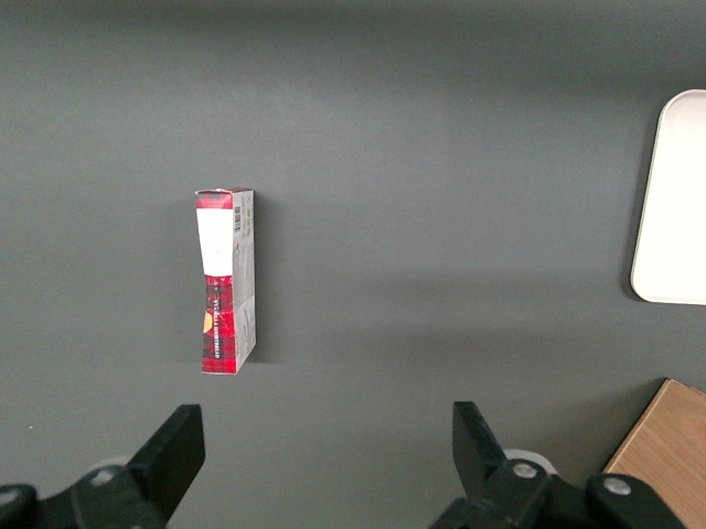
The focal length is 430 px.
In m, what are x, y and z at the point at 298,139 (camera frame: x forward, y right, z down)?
(0.515, -0.069, -0.158)

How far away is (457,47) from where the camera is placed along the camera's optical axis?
49.3 cm

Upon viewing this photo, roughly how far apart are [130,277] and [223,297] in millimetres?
179

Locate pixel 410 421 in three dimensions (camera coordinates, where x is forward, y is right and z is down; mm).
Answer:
(594, 76, 211)

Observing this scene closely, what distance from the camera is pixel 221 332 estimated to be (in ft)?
1.520

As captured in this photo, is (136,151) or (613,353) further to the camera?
(613,353)

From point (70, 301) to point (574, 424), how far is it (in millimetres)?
702

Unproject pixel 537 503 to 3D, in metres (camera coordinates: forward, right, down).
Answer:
(0.088, 0.038, 0.048)

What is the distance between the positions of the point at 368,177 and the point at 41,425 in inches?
22.31

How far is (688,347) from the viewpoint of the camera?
57.6 cm

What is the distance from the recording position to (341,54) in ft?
1.622

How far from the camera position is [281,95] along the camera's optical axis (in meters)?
0.504

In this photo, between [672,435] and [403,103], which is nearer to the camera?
[403,103]

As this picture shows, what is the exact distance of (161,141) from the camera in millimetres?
514

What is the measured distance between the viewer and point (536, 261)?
1.796 ft

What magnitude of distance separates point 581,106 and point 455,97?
0.153 meters

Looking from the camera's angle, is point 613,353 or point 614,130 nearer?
point 614,130

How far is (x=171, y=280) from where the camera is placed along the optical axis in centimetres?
55.1

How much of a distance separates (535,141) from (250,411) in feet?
1.675

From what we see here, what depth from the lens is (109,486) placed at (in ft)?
0.306

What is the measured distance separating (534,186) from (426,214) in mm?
137
